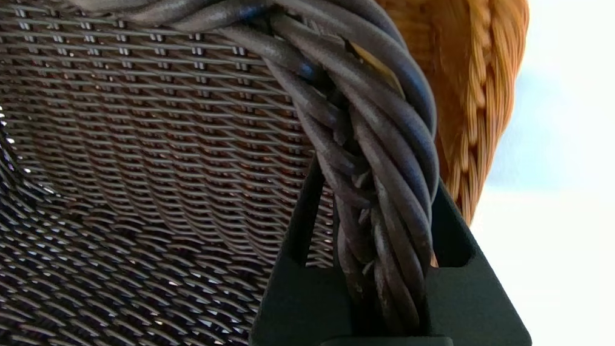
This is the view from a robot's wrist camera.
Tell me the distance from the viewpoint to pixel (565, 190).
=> 34 cm
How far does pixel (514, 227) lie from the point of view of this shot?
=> 37 cm
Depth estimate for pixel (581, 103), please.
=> 29 cm
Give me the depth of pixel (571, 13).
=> 26 cm
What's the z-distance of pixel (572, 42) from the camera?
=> 27 cm
